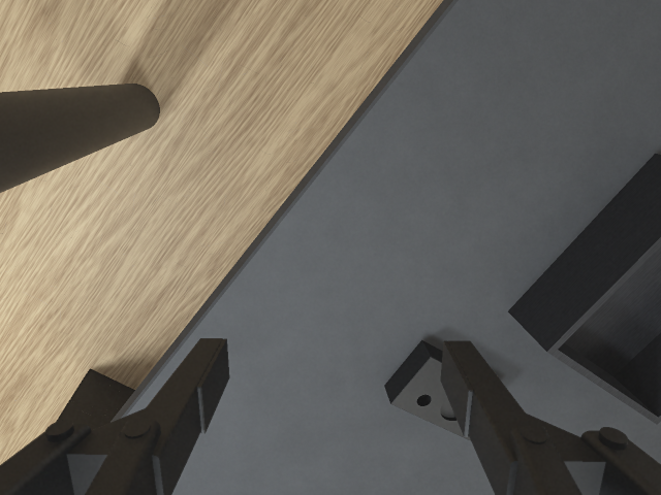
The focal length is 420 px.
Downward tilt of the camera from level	67°
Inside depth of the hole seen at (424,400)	0.01 m
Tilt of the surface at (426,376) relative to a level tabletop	0°
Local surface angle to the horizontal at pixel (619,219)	90°
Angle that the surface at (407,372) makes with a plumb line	0°
